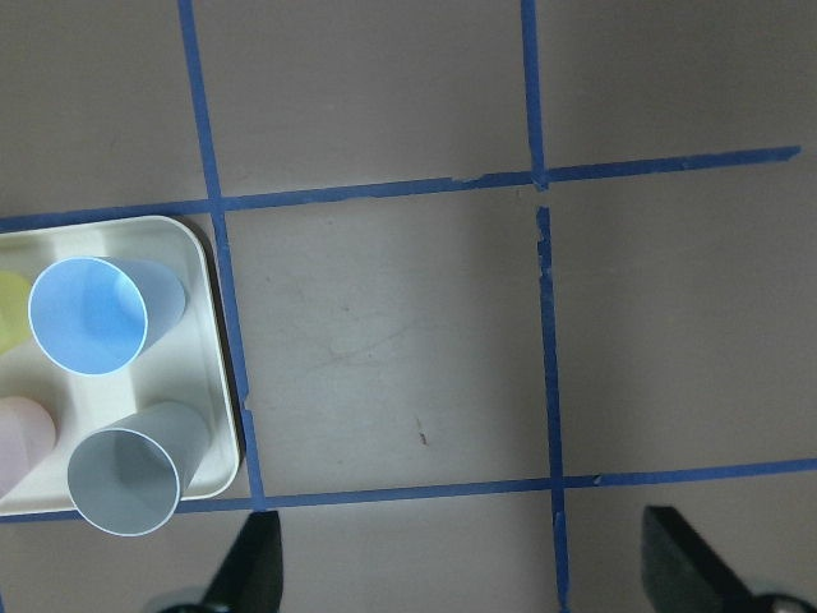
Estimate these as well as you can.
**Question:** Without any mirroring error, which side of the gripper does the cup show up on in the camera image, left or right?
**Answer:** left

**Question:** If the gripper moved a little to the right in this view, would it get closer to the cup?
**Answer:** no

